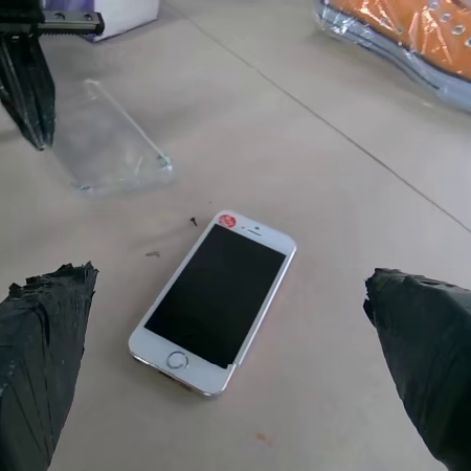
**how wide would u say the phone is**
55 millimetres

